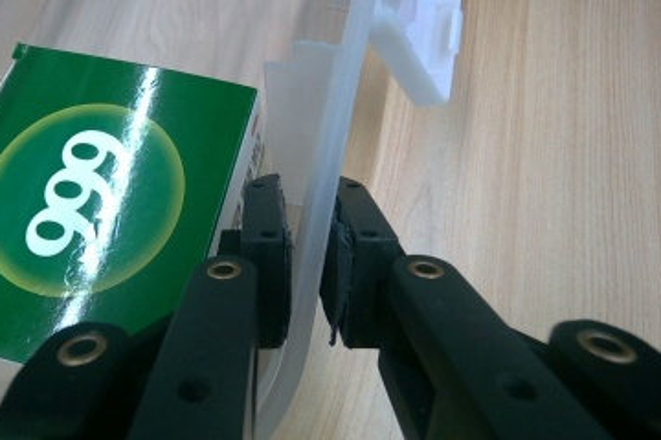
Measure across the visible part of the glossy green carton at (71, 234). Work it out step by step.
Actual size ≈ 7.8 cm
Endpoints: (8, 358), (158, 68)
Apparent size = √((158 − 8)² + (358 − 68)²) = 326 px
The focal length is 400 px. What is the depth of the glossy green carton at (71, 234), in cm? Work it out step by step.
Depth = focal length × actual size ÷ apparent size = 400 × 7.8 ÷ 326 = 9.6 cm
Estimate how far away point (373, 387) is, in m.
0.161
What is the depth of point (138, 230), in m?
0.097
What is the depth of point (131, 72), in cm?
10.4
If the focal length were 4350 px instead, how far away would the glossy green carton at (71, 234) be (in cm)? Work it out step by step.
Depth = focal length × actual size ÷ apparent size = 4350 × 7.8 ÷ 326 = 104.1 cm
